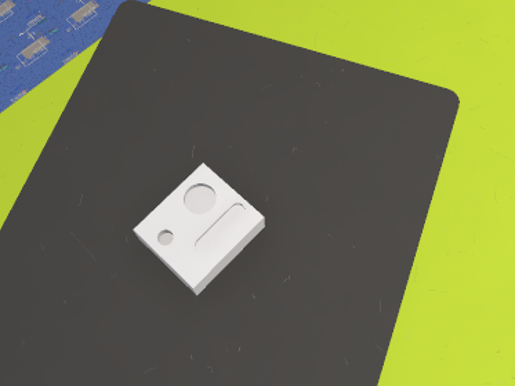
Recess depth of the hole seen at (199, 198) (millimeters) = 7
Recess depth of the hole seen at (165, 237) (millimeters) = 10
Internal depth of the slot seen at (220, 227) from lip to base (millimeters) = 5
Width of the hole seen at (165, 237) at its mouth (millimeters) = 15
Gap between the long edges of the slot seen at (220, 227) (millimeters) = 14
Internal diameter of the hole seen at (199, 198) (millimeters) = 32
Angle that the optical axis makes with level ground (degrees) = 69
